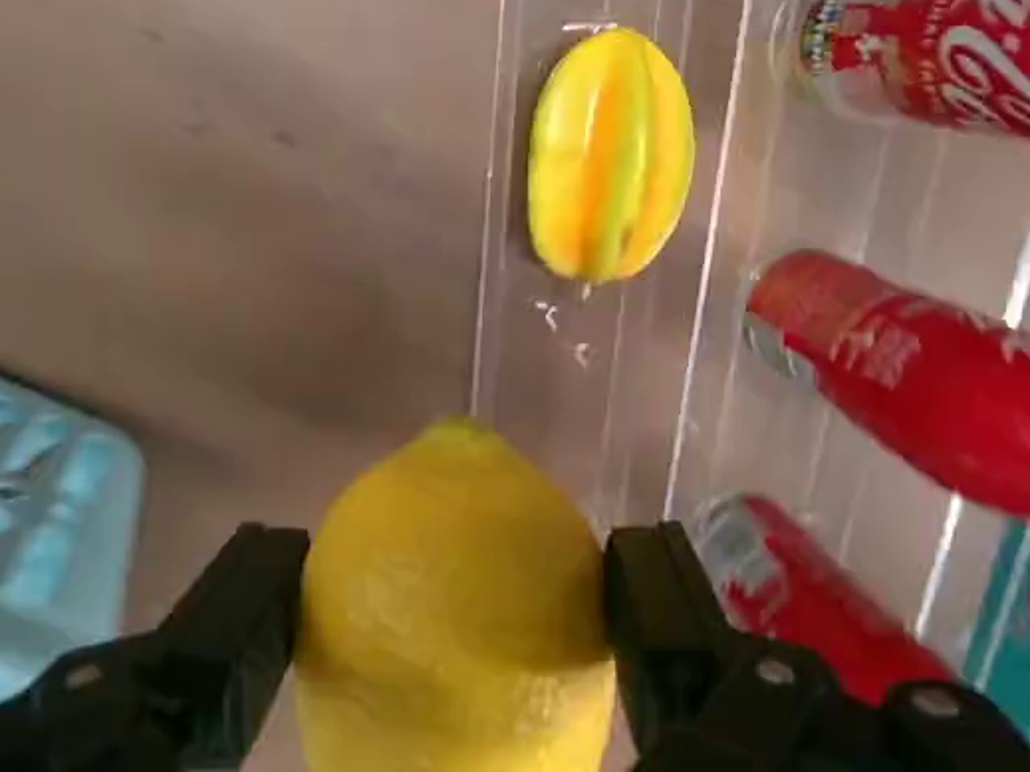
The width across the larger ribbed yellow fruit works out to 69mm.
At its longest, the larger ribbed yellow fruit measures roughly 102mm.
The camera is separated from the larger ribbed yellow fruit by 299mm.
